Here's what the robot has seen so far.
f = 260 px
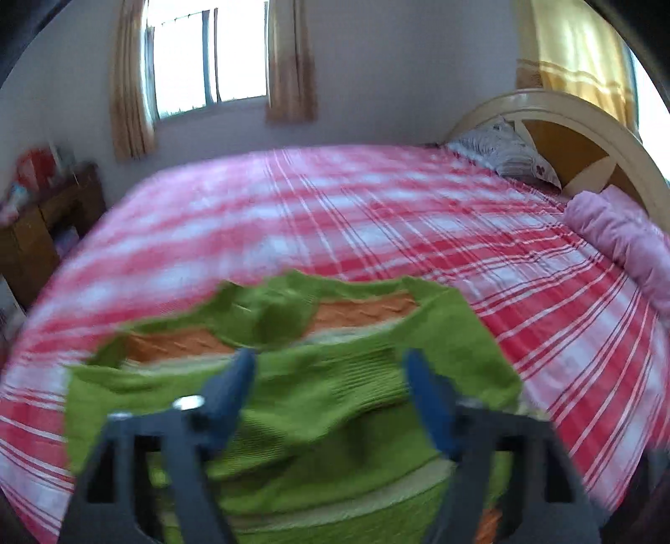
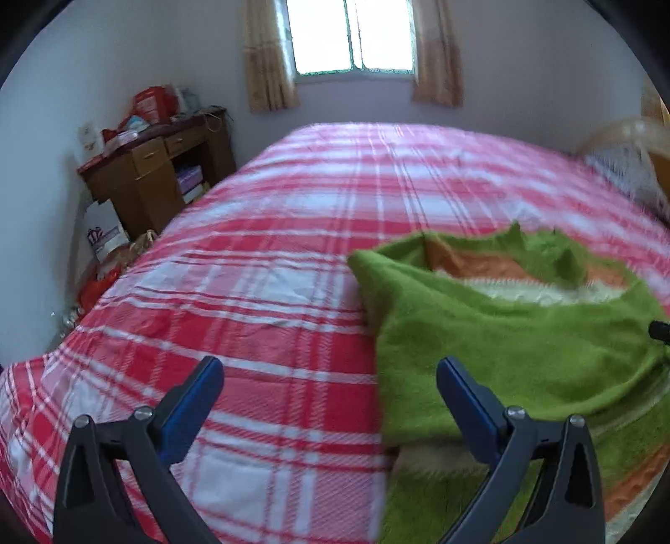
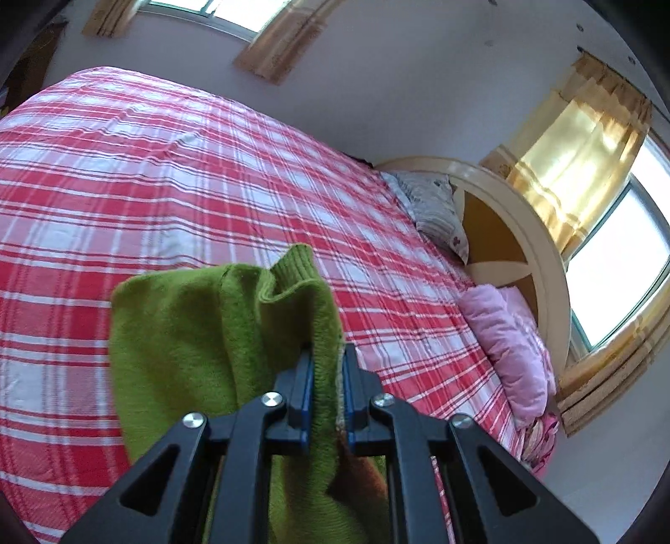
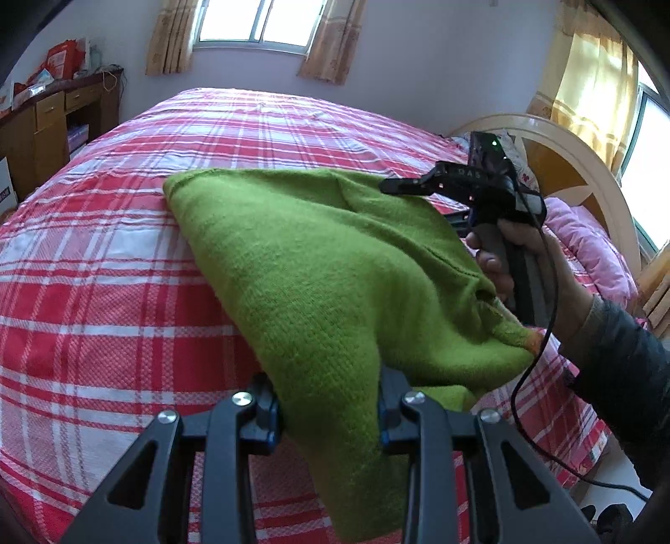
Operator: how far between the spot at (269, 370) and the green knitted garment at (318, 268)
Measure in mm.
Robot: ~46 millimeters
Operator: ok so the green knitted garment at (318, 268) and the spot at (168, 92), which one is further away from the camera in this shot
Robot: The spot at (168, 92)
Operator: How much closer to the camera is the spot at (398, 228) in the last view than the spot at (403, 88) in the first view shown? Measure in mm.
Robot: 1426 millimeters
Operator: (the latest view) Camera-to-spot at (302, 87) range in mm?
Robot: ~1621 millimeters
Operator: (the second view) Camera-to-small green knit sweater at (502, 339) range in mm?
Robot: ~149 millimeters
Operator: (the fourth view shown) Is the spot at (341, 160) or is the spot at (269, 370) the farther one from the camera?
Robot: The spot at (341, 160)
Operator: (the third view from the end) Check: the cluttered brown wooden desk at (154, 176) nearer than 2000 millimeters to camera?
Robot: Yes
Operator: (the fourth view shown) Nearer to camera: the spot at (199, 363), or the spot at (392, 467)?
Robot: The spot at (392, 467)
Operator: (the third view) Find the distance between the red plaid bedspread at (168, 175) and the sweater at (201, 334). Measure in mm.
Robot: ~319 millimeters
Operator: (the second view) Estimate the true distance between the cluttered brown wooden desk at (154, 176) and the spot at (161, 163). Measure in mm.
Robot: ~99 millimeters
